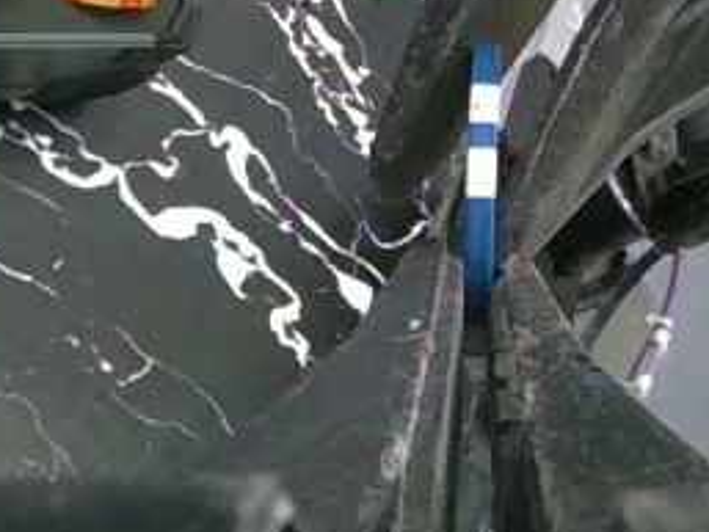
Is pixel x=484, y=59 farther from the camera than pixel x=379, y=45, or is it the other way around? Answer: pixel x=379, y=45
Is pixel x=153, y=334 farther from the camera than pixel x=497, y=28, or is it the other way around? Answer: pixel x=153, y=334
Is pixel x=56, y=458 farther from the camera than pixel x=431, y=56, or is it the other way around? Answer: pixel x=56, y=458
What's the camera's distance to pixel x=668, y=67, in inches? Round it. Number only. Answer: 7
